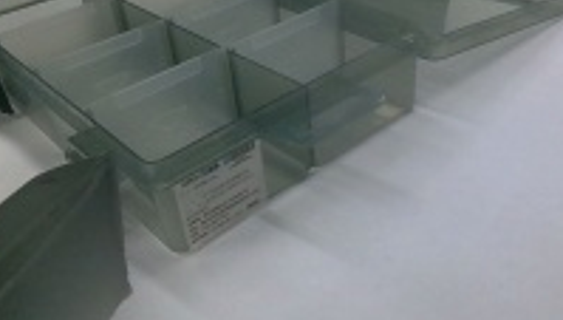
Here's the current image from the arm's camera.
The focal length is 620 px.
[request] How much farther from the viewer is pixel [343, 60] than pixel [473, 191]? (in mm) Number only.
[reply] 70
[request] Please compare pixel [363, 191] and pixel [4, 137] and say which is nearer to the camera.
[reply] pixel [363, 191]
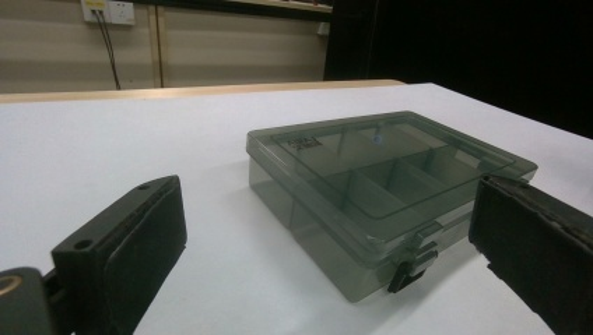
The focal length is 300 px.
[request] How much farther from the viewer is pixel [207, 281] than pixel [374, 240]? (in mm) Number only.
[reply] 22
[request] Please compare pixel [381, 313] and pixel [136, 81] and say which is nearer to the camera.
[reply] pixel [381, 313]
